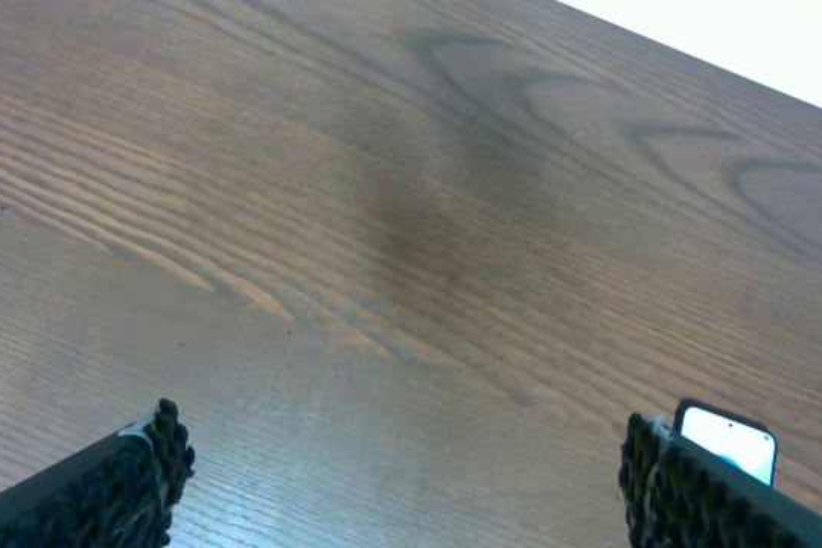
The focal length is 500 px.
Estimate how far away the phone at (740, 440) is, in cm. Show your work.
Real size ≈ 7.7 cm
Endpoints: (679, 405), (775, 461)
Size in the image = √((775 − 679)² + (461 − 405)²) = 111 px
Depth = focal length × real size ÷ size in the image = 500 × 7.7 ÷ 111 = 34.7 cm
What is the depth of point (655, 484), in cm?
9.2
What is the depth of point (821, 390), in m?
0.383
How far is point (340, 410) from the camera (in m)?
0.335
